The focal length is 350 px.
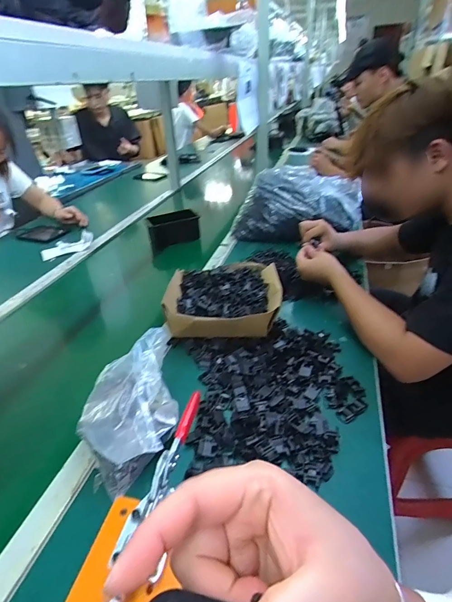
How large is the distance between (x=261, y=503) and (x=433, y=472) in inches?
51.58

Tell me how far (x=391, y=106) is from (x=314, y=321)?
434 millimetres

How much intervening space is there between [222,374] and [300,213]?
0.61 meters

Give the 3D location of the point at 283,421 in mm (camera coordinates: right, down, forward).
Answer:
(87, 184, 539)

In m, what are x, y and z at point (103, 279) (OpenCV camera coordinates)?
(-0.733, -0.128, 2.105)

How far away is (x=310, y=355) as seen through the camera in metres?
0.65

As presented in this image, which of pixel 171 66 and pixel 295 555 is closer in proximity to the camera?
pixel 295 555

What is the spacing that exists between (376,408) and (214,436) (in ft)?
0.87

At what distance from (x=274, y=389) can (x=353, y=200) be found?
0.67 metres

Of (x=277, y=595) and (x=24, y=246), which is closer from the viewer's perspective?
(x=277, y=595)

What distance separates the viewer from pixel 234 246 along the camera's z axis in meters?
1.14

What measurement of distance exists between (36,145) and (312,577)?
2.42 m

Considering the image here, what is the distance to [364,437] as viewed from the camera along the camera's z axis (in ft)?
1.71

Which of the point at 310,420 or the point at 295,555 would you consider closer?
the point at 295,555

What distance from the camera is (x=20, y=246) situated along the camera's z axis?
1269 millimetres

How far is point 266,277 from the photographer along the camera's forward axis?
0.79m

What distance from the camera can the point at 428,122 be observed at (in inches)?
24.87

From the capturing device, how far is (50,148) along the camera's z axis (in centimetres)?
197.6

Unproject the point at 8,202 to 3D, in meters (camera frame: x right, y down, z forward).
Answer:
(-0.859, -0.390, 1.398)

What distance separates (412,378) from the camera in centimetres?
63.8

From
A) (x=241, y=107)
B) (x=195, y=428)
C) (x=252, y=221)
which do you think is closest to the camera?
(x=195, y=428)

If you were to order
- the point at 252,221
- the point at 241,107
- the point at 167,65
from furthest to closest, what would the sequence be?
the point at 241,107
the point at 252,221
the point at 167,65

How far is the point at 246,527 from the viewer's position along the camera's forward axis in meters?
0.16
